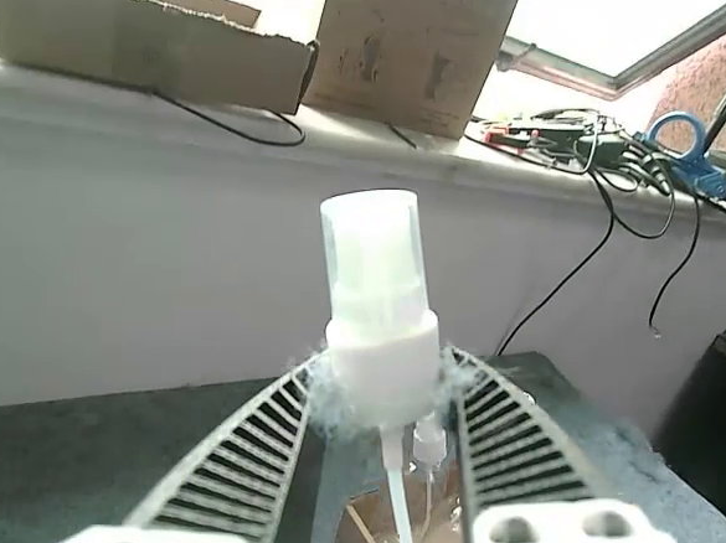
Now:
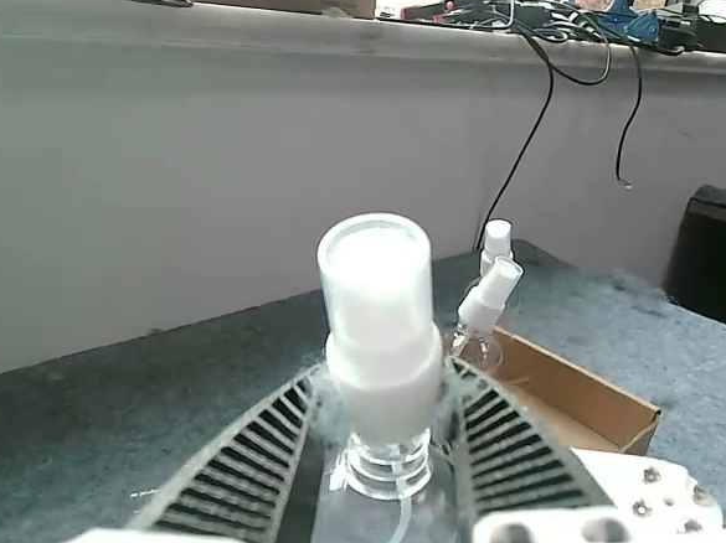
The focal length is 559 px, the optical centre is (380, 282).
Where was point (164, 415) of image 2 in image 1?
hidden
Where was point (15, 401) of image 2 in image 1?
[47, 433]
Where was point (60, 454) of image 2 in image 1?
[77, 508]
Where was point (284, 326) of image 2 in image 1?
hidden
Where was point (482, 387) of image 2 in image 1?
on the gripper
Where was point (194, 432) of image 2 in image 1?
hidden
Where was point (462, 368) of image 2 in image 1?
on the gripper
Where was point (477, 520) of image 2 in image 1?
on the gripper
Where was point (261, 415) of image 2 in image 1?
on the gripper
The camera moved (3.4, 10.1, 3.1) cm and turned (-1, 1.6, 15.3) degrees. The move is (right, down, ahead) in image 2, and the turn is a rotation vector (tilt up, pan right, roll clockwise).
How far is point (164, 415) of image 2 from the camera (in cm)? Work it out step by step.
Same point in image 1: hidden, so can't triangulate
Estimated depth ~ 44.4 cm
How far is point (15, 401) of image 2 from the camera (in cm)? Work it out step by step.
Same point in image 1: (47, 433)
Lens distortion: small
Corrected for the turn = (47, 433) rotated by (1, -1.6, -15.3) degrees = (79, 510)
Parallax in y = 510 - 401 = 109 px
Pixels from centre = 510 - 282 = 228 px
Depth = (focal length * move down - pixels from centre * move ahead) / parallax = (559 * 10.1 - 228 * 3.1) / 109 = (5645.9 - 706.8) / 109 = 4939.1 / 109 = 45.3 cm
